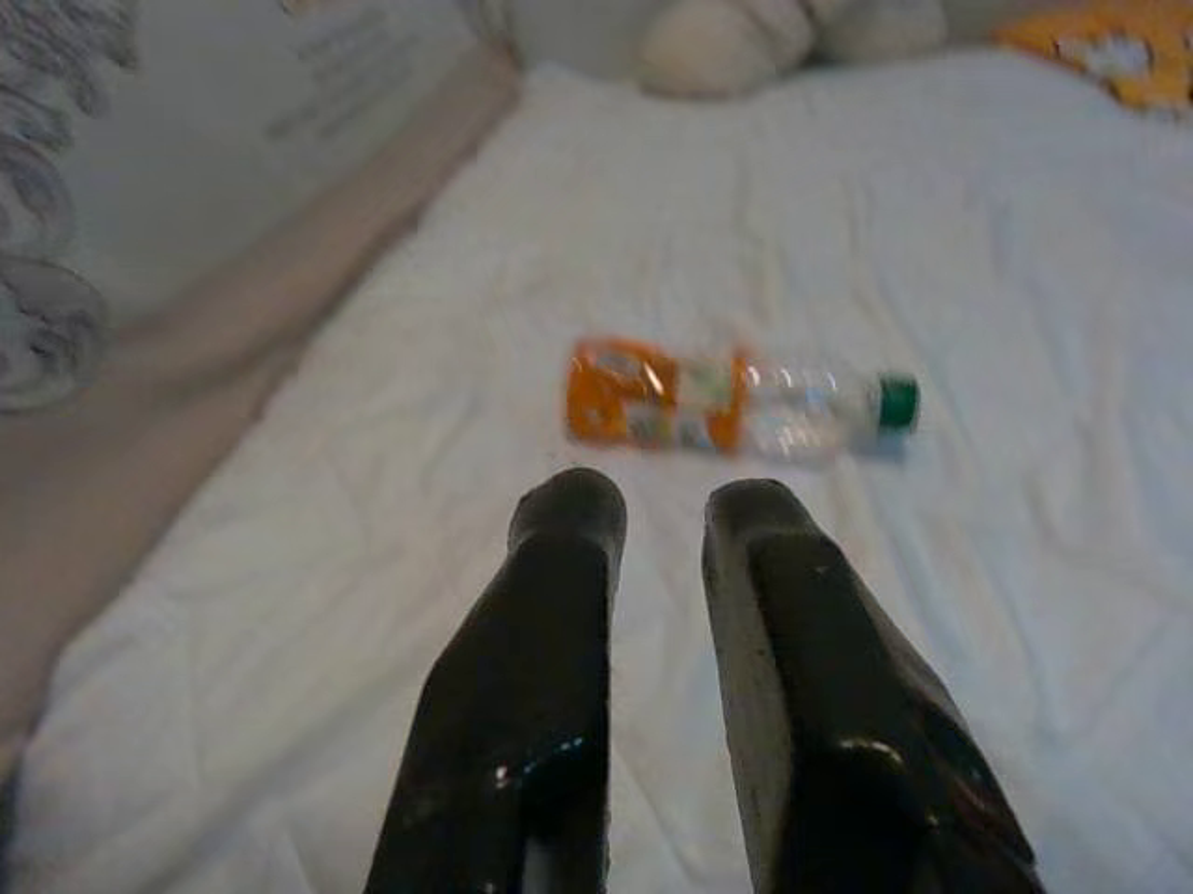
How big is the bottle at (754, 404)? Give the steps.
Physical size ≈ 18.2 cm
Edge pixels: (570, 387), (915, 419)
Apparent size = √((915 - 570)² + (419 - 387)²) = 346 px
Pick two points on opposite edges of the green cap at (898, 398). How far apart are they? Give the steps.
Physical size ≈ 2.8 cm
Edge pixels: (897, 431), (900, 377)
Apparent size = √((900 - 897)² + (431 - 377)²) = 54 px
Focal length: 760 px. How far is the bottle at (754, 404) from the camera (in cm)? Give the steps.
Distance from the camera = focal length × physical size / apparent size = 760 × 18.2 / 346 = 40.0 cm
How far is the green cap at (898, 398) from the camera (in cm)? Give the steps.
Distance from the camera = focal length × physical size / apparent size = 760 × 2.8 / 54 = 39.4 cm
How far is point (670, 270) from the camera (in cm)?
60.8
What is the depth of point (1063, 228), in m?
0.614
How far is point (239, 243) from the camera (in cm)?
52.9
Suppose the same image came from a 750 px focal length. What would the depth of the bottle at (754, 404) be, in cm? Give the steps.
Distance from the camera = focal length × physical size / apparent size = 750 × 18.2 / 346 = 39.5 cm
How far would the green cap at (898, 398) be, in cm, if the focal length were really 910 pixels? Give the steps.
Distance from the camera = focal length × physical size / apparent size = 910 × 2.8 / 54 = 47.2 cm
